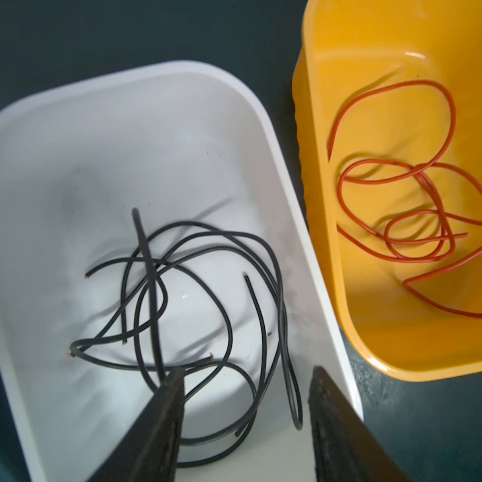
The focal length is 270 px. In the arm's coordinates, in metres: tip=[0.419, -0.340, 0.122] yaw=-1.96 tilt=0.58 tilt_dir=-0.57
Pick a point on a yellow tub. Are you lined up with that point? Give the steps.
Yellow tub: pixel (463, 44)
Where the gripper would land: (226, 323)
Gap right in the picture ≈ 0.187 m
Gap up in the picture ≈ 0.201 m
Picture right, in the arm's axes = (cos(yaw), sin(yaw)) = (cos(-1.96), sin(-1.96)) = (-0.379, -0.925)
Picture up, in the arm's axes = (-sin(yaw), cos(yaw)) = (0.925, -0.379)
Move = gap right × picture right + gap up × picture up = 0.187 × (-0.379, -0.925) + 0.201 × (0.925, -0.379) = (0.115, -0.249) m
New position = tip + move = (0.419, -0.340) + (0.115, -0.249) = (0.534, -0.589) m
Length of the move = √(0.115² + (-0.249)²) = 0.274 m
Lined up (within 0.02 m)? 0.274 ≥ 0.02, so no
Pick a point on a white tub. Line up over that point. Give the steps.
White tub: pixel (158, 137)
Where the gripper would land: (226, 323)
Gap right in the picture ≈ -0.049 m
Gap up in the picture ≈ 0.125 m
Picture right, in the arm's axes = (cos(yaw), sin(yaw)) = (cos(-1.96), sin(-1.96)) = (-0.379, -0.925)
Picture up, in the arm's axes = (-sin(yaw), cos(yaw)) = (0.925, -0.379)
Move = gap right × picture right + gap up × picture up = -0.049 × (-0.379, -0.925) + 0.125 × (0.925, -0.379) = (0.134, -0.002) m
New position = tip + move = (0.419, -0.340) + (0.134, -0.002) = (0.553, -0.342) m
Length of the move = √(0.134² + (-0.002)²) = 0.134 m
Lined up before moving (within 0.02 m)? 0.134 ≥ 0.02, so no
